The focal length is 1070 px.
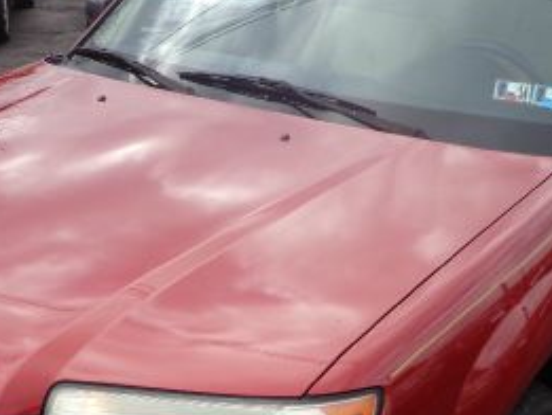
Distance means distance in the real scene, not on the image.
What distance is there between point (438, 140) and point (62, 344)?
1152mm

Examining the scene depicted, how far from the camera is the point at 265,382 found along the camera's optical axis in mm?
1773

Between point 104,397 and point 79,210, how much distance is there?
24.2 inches

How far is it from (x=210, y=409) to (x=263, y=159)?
88 centimetres

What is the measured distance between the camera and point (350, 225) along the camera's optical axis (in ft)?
7.28

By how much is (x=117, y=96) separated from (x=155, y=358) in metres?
1.30

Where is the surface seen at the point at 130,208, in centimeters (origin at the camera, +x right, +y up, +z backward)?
(-31, 0, -230)

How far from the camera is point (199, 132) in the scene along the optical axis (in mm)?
2676

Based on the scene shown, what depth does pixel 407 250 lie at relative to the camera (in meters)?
2.12

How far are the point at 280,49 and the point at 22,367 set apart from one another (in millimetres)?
1482

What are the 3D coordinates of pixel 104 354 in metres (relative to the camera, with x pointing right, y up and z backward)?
(-0.29, -0.25, -1.82)

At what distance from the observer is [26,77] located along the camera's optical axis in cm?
326

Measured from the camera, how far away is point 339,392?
1.77 meters

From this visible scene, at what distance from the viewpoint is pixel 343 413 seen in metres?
1.77

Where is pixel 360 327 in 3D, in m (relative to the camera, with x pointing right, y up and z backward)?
(0.15, -0.21, -1.88)

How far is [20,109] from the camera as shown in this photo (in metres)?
2.94

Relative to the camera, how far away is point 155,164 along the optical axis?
98.6 inches
